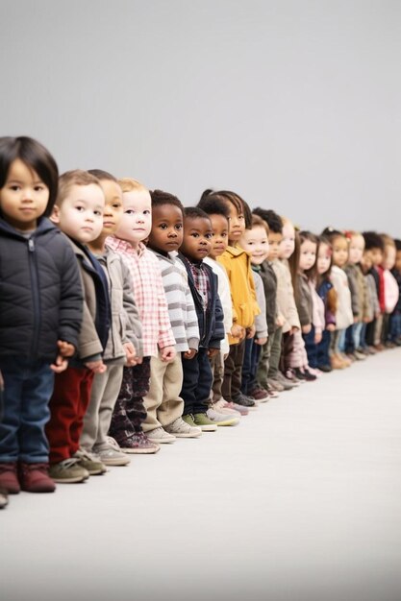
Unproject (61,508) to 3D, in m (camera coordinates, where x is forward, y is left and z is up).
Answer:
(4.26, 0.48, -0.71)

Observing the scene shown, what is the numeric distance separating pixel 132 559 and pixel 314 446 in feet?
7.83

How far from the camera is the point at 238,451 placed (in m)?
5.68

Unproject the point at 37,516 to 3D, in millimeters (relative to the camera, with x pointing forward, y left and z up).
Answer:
(4102, 540, -716)

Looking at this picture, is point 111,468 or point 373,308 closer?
point 111,468

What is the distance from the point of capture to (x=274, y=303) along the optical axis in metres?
8.16

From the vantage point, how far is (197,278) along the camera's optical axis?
6477 mm

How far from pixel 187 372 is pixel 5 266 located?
221 cm

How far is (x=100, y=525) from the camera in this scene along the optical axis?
13.1ft

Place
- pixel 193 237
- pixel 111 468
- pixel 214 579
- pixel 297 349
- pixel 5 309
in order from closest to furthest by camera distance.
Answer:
pixel 214 579 → pixel 5 309 → pixel 111 468 → pixel 193 237 → pixel 297 349

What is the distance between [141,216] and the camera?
5617mm

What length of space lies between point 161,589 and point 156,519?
2.78ft

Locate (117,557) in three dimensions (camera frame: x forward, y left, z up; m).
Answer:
(3.59, 0.24, -0.74)

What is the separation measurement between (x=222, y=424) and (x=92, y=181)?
2101 mm

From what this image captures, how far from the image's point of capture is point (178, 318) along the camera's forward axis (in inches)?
237

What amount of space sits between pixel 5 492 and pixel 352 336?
288 inches

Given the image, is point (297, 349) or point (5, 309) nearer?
point (5, 309)

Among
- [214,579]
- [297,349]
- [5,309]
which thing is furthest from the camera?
[297,349]

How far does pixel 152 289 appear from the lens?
571 centimetres

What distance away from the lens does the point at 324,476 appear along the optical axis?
5008 mm

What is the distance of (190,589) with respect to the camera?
3.27 metres

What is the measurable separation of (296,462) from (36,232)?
1.65 meters

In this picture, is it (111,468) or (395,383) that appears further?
(395,383)
